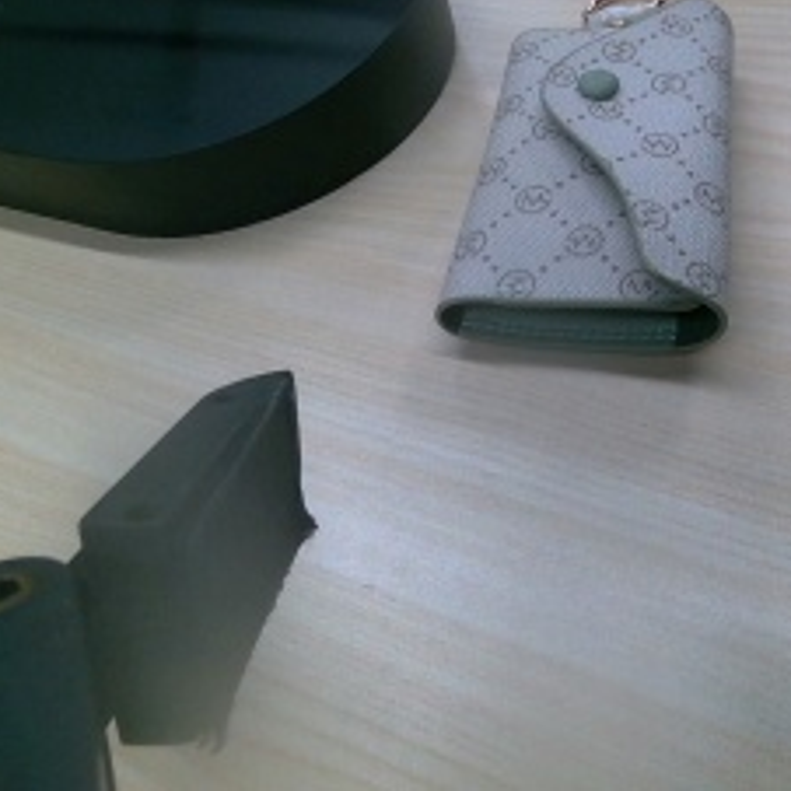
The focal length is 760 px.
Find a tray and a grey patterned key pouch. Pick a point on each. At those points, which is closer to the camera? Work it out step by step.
Tray: at (134, 92), depth ≈ 26.9 cm
Grey patterned key pouch: at (593, 239), depth ≈ 16.9 cm
Comparison: 16.9 < 26.9
Closer: grey patterned key pouch
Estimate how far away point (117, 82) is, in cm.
27.5
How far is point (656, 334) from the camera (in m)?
0.17
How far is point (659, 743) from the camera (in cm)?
13.1
